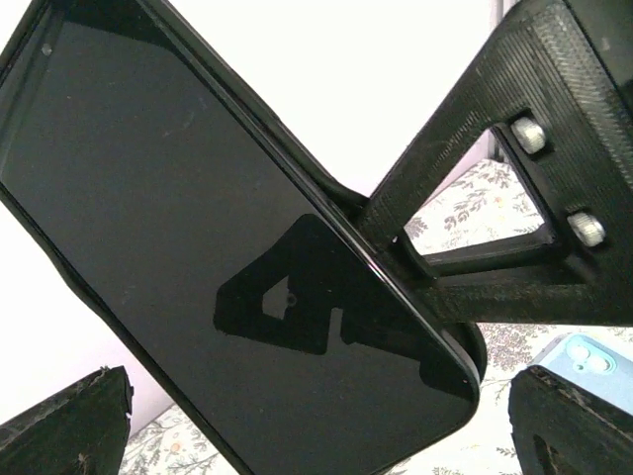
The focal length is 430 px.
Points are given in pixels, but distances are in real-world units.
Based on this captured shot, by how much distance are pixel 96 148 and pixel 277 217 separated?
5.2 centimetres

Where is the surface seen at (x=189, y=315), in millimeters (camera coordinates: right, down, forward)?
(-34, 21, 114)

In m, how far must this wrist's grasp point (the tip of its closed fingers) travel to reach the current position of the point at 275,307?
0.02

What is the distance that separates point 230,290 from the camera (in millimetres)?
109

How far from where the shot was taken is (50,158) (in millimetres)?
114

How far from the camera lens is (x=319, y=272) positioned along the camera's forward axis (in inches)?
4.05

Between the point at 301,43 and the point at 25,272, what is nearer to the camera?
the point at 25,272

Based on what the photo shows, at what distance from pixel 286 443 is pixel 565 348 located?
39.6 centimetres

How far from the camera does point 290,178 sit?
0.10 m

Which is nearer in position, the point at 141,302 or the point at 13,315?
the point at 141,302

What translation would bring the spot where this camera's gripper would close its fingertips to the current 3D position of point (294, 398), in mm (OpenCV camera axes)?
(-6, 8, 16)

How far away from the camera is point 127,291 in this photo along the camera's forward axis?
0.12 meters

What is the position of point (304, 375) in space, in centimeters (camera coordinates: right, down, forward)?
(-0.3, 3.5, 10.9)

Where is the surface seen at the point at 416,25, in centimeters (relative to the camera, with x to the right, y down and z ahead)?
(11.5, -24.4, 49.1)

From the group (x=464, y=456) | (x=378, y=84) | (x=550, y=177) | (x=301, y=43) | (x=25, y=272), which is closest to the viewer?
(x=550, y=177)

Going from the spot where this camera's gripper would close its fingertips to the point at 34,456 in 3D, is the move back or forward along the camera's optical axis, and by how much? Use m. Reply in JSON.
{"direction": "back", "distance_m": 0.031}

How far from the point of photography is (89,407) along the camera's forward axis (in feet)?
0.26

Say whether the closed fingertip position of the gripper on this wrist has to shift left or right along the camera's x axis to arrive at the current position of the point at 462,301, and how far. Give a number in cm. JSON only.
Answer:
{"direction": "right", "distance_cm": 3.3}

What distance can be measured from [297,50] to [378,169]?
19.6 cm

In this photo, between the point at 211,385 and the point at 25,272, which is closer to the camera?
the point at 211,385

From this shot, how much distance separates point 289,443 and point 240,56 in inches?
13.54

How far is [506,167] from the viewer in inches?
25.80

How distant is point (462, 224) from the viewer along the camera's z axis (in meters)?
0.59

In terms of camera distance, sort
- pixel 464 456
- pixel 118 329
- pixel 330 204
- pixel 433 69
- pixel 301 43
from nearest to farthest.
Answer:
pixel 330 204
pixel 118 329
pixel 464 456
pixel 301 43
pixel 433 69

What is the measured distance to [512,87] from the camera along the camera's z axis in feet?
0.24

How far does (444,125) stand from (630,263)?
0.136 ft
